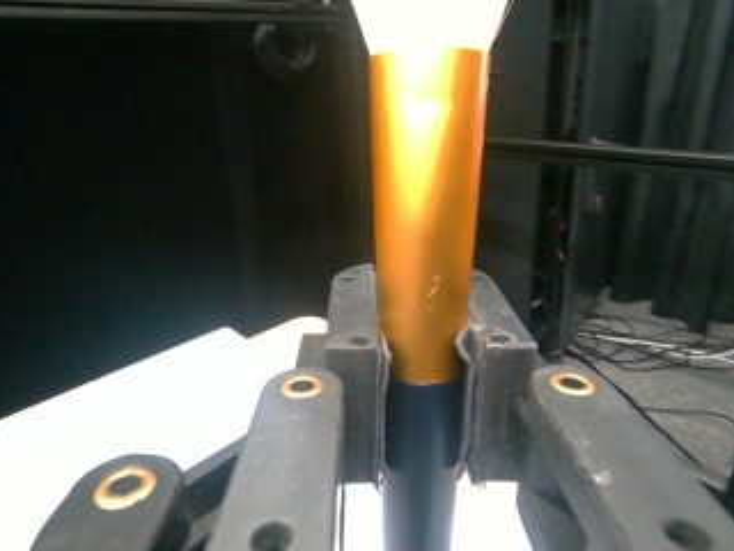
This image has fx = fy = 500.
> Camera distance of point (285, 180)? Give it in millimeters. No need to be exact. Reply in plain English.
Point (285, 180) has a depth from the camera of 1290 mm.
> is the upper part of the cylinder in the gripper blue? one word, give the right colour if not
Orange
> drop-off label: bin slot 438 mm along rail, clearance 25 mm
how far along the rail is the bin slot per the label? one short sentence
The bin slot is 438 mm along the rail.
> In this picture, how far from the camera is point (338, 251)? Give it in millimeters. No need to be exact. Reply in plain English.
From where the picture was taken, point (338, 251) is about 1495 mm away.
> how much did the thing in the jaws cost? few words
Can't tell from a photo
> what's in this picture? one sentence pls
A dark gripper is holding an upright orange and black cylinder over a bright white surface, with a dark background and loose cables on the floor to the right.
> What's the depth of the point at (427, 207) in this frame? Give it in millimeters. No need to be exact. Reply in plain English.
The camera sees the point at (427, 207) at a depth of 77 mm.
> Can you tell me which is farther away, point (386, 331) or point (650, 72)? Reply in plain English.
When point (386, 331) and point (650, 72) are compared by camera distance, the farther is point (650, 72).
